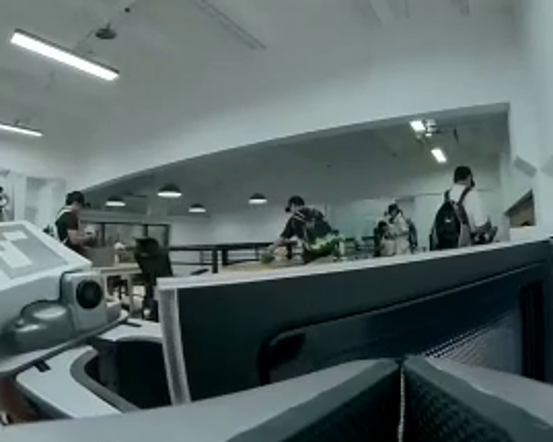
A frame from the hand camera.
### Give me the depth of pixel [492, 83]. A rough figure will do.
1.98 m.

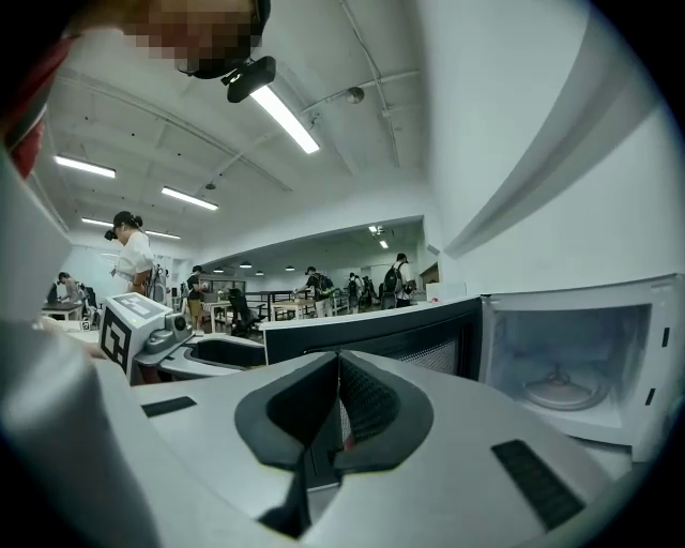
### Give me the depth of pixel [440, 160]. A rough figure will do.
1.38 m.

